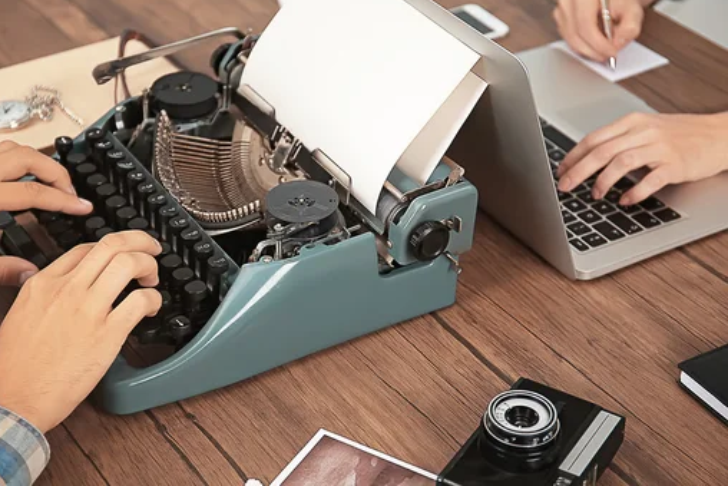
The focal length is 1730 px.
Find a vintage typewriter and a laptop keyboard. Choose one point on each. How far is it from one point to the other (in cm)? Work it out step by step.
Vintage typewriter: pixel (244, 231), depth: about 136.7 cm
Laptop keyboard: pixel (601, 211), depth: about 145.9 cm
Gap in the image plane: about 29.8 cm
Depth gap = 145.9 - 136.7 = 9.2 cm
Distance = sqrt(gap in the image plane^2 + depth gap^2) = sqrt(29.8^2 + 9.2^2) = 31.2 cm
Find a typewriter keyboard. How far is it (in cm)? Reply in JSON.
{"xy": [152, 217], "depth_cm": 136.7}
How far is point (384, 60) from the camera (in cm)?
133.7
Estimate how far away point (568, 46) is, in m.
1.719
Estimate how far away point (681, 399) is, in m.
1.289
